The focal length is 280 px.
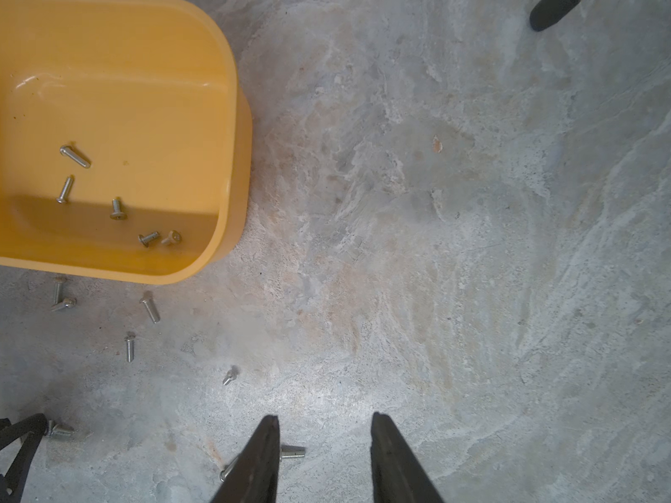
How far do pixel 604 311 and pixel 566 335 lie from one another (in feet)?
0.109

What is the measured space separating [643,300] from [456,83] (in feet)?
0.706

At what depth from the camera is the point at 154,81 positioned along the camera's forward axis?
242 mm

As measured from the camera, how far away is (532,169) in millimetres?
230

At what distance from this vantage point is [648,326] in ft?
0.749

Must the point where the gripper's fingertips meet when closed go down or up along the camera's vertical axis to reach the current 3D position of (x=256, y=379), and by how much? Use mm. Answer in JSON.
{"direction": "down", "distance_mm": 53}

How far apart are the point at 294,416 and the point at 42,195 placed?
0.298 m

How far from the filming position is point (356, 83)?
0.237m

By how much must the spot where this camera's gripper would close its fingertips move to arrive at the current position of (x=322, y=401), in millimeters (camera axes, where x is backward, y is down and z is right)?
(-151, 68, -9)

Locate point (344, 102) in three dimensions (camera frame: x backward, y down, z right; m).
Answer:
(-0.238, -0.113, 0.007)

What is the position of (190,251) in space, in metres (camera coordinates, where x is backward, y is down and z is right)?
(-0.245, 0.000, -0.129)

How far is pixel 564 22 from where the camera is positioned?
227 mm

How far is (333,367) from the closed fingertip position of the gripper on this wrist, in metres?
0.155

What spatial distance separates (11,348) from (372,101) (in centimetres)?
40.4

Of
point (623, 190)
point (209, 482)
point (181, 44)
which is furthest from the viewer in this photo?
point (209, 482)

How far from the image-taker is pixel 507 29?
0.229 m

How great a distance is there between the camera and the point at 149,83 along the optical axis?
0.795 ft

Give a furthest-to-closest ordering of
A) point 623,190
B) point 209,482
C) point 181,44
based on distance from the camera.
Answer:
point 209,482 → point 623,190 → point 181,44

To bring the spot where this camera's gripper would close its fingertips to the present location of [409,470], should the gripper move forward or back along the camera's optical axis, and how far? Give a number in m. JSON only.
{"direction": "back", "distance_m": 0.026}

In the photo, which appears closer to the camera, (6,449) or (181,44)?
(181,44)

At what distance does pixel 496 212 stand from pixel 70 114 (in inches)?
14.71

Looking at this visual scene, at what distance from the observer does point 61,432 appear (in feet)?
0.837

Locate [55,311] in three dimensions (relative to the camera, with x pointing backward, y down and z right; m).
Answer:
(-0.257, 0.054, -0.268)

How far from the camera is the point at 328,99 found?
23.8 centimetres

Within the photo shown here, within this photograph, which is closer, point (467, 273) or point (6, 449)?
point (467, 273)

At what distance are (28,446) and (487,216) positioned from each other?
1.493 feet

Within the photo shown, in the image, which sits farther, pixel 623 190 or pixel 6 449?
pixel 6 449
